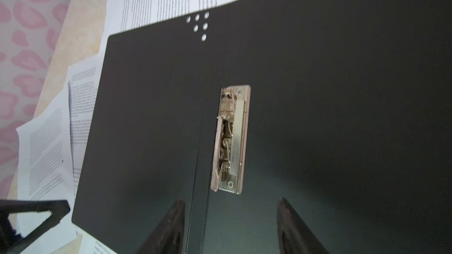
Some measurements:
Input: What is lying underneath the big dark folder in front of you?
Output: Printed sheets of paper
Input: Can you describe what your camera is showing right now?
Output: A dark, flat folder or binder with a metal clip mechanism on it lies over printed sheets of paper, with dark gripper fingers at the bottom edge and a pink patterned material at the left.
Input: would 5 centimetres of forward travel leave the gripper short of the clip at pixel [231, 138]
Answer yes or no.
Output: yes
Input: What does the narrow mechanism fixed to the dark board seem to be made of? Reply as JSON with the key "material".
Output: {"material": "metal"}
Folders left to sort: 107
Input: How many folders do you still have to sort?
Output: 107 folders
